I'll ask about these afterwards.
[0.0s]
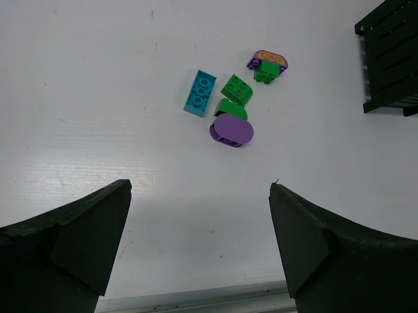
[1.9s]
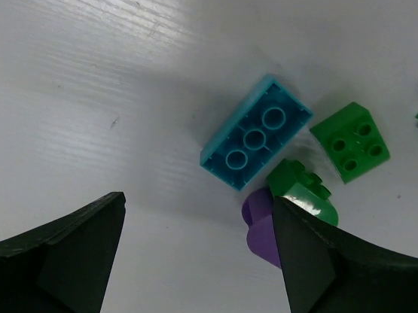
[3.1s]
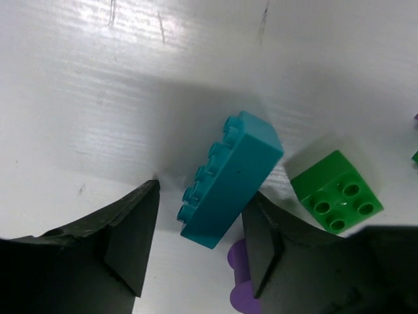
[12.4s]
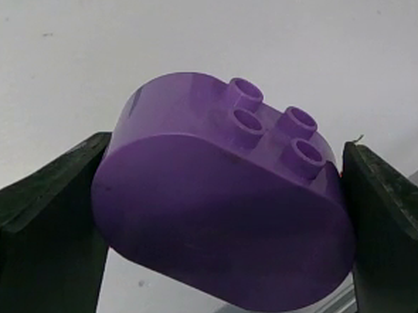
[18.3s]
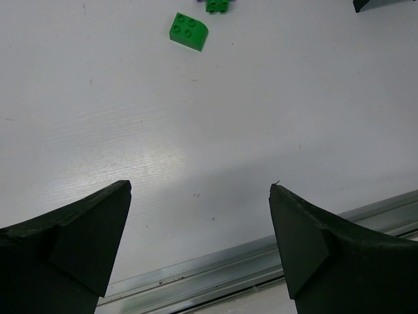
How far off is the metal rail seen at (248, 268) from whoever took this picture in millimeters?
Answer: 357
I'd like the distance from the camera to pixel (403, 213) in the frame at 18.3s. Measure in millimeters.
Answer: 387
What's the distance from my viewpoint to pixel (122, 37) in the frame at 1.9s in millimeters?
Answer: 168
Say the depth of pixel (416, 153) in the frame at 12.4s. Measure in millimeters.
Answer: 468
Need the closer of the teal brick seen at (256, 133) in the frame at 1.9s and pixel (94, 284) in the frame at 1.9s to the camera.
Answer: pixel (94, 284) in the frame at 1.9s
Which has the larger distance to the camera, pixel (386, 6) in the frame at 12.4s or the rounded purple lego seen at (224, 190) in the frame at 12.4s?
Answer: pixel (386, 6) in the frame at 12.4s
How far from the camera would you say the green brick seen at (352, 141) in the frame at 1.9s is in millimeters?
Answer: 175
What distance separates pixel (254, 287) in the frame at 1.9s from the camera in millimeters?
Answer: 250
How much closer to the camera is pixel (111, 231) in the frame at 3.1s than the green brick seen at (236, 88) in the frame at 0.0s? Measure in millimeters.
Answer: 328
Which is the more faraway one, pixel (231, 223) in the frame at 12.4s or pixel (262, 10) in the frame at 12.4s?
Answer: pixel (262, 10) in the frame at 12.4s
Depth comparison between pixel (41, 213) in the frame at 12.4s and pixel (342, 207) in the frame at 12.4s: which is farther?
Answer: pixel (342, 207) in the frame at 12.4s
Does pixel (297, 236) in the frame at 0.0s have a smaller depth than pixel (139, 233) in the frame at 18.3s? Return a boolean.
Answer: True
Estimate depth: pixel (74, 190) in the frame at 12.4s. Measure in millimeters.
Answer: 116
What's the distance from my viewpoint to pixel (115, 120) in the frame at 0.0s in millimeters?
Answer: 374
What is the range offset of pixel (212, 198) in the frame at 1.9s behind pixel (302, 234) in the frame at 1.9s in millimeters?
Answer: 114
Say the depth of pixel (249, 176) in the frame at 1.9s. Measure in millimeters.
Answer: 181
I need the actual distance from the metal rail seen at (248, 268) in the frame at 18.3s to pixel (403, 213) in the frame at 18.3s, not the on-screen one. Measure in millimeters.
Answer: 254
